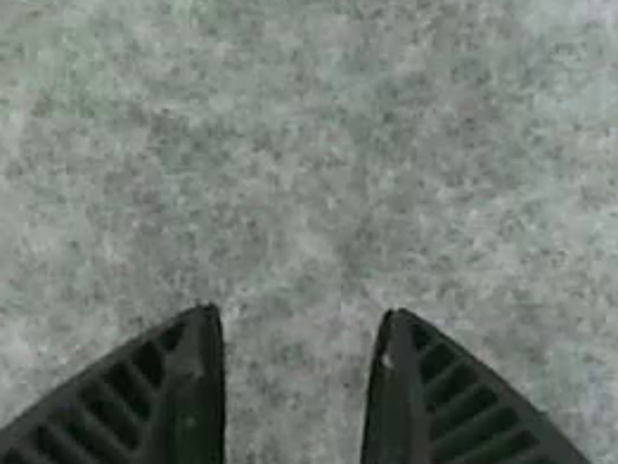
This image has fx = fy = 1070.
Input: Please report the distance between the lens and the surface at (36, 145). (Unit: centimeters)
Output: Approximately 13.3 cm.
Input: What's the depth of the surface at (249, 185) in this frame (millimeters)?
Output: Approximately 136 mm.
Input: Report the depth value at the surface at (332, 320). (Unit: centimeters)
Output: Approximately 13.7 cm.
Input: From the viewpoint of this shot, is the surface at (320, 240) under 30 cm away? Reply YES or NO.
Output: YES.
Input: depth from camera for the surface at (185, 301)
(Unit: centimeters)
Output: Approximately 13.5 cm.
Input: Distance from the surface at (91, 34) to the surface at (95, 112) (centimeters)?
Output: Approximately 1.0 cm.
